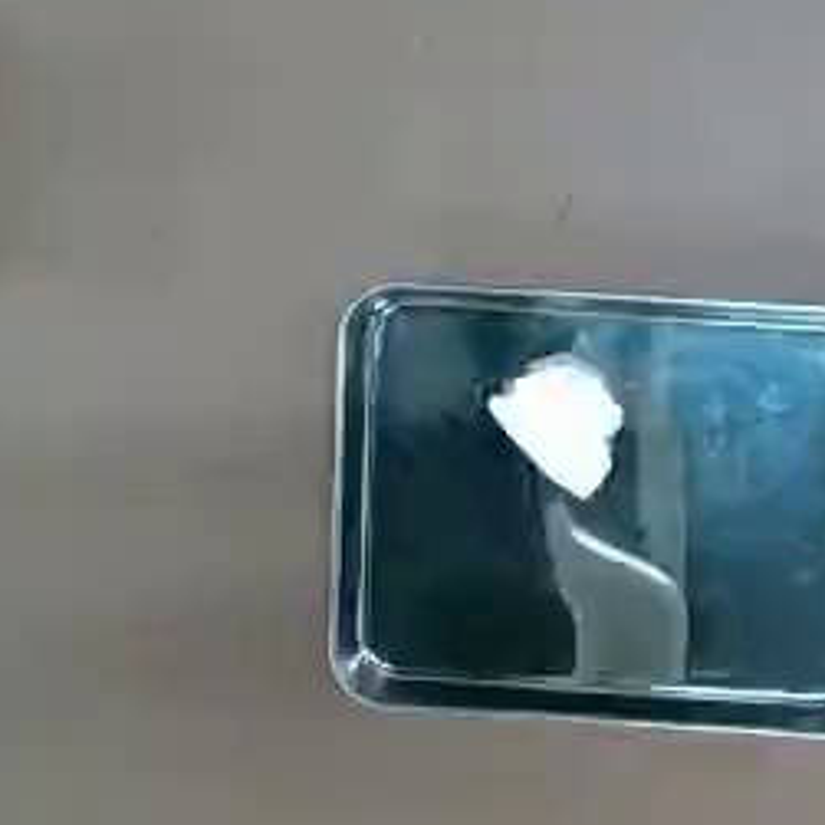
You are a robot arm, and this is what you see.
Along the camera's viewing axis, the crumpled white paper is 0.59 m out.
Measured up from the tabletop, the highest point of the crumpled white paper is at 0.02 m.
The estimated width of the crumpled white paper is 0.06 m.
